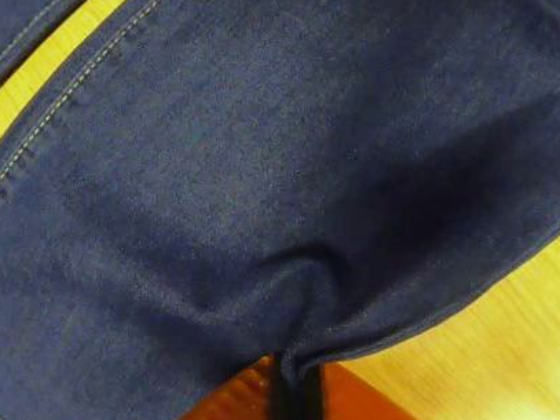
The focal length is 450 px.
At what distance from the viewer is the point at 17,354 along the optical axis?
147 mm

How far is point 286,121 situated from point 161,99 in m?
0.046

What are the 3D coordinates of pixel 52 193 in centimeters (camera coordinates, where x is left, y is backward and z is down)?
(8.6, -15.1, -0.6)

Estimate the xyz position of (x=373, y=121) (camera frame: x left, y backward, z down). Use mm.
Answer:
(-30, -135, -32)

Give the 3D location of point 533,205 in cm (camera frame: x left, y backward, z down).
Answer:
(-8.1, -12.4, -0.1)

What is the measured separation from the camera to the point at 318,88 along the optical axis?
0.138 metres

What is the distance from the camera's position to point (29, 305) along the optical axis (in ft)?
0.487

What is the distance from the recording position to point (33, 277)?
0.149 m

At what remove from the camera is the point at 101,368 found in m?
0.141

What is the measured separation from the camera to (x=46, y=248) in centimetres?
14.9

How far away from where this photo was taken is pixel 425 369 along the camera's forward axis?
13.0cm

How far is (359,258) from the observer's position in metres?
0.133

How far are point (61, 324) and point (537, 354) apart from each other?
170 mm

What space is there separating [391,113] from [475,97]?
0.097ft

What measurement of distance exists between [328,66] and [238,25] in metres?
0.038

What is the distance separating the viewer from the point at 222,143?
14.1 cm

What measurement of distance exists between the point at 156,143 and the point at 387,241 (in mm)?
85

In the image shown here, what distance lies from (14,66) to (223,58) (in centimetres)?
10.6
